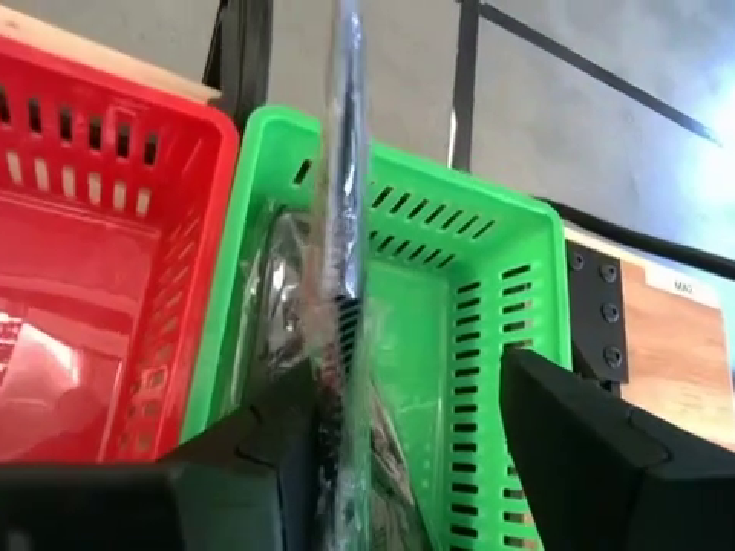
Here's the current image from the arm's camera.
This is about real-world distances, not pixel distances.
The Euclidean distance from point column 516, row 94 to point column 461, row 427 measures 165 cm.
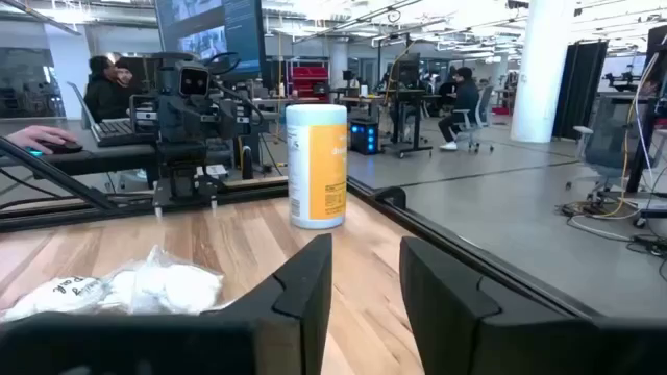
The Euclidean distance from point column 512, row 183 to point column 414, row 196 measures 131 cm.
